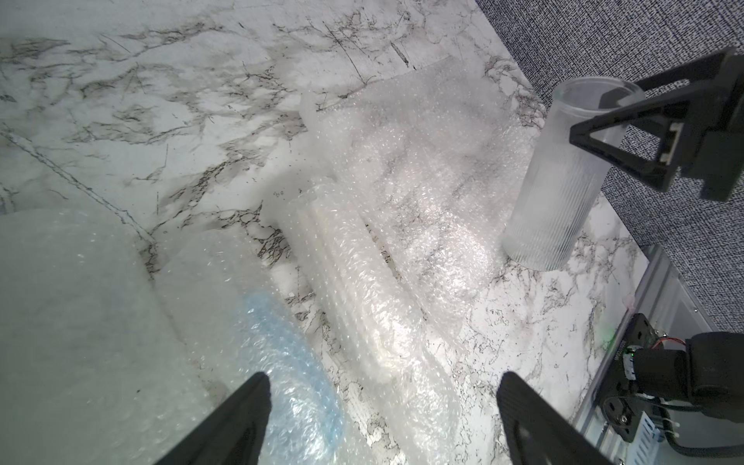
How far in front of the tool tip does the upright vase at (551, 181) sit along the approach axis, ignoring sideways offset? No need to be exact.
0.19 m
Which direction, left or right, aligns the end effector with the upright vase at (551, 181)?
right
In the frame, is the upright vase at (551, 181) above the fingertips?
yes
